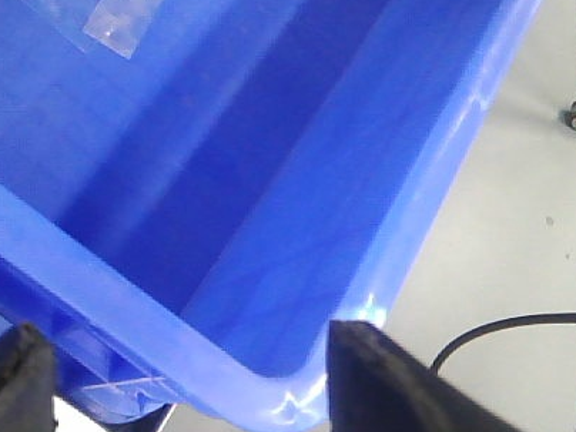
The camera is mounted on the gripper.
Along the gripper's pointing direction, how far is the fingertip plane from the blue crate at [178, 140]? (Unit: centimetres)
28 centimetres

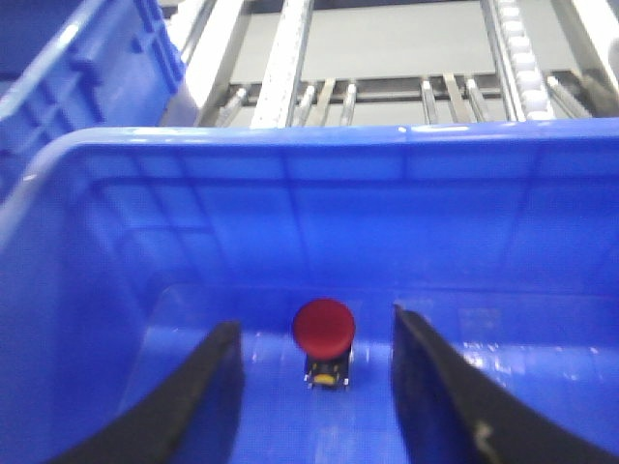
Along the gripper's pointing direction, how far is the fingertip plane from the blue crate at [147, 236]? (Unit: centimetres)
22 centimetres

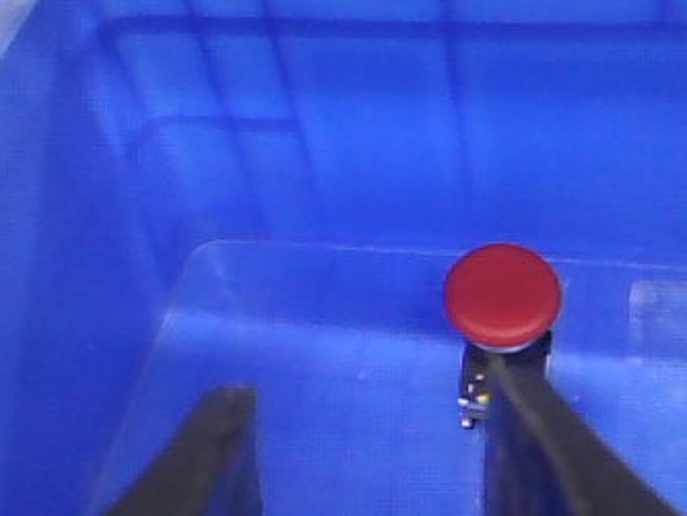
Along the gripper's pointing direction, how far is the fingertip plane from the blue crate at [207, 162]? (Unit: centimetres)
29 centimetres

